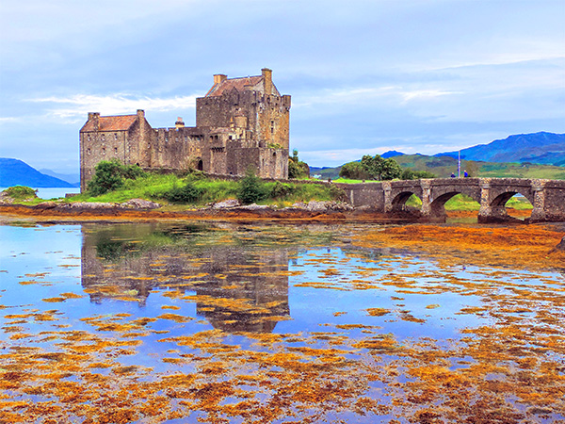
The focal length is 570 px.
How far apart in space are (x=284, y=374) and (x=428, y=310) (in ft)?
22.0

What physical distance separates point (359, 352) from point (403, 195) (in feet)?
167

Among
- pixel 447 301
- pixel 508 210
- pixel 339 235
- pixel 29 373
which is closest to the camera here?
pixel 29 373

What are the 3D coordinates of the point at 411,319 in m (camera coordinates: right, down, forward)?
(3.38, 2.81, 14.80)

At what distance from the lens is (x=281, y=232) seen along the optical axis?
41.7 meters

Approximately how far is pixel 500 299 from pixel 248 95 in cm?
5759

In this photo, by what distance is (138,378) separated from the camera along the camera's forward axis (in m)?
10.3

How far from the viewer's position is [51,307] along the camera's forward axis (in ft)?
53.0

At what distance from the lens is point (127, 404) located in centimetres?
912

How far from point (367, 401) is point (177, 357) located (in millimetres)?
4156

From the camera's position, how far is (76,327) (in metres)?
13.9

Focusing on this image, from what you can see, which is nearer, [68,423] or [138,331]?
[68,423]

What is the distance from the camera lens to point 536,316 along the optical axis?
49.1ft

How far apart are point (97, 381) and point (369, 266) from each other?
16179mm

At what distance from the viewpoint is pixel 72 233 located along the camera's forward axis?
132ft

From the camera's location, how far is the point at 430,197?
56406 mm

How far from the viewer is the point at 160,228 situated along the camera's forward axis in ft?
147

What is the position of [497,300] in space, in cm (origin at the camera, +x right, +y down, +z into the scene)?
(647, 265, 1706)

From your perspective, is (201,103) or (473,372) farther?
(201,103)

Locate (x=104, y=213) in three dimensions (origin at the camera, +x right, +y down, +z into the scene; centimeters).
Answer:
(-1792, 14, 5728)

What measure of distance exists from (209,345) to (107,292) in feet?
24.0

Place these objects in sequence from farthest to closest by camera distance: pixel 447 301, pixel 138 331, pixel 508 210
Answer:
pixel 508 210 → pixel 447 301 → pixel 138 331

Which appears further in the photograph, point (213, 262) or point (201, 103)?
point (201, 103)
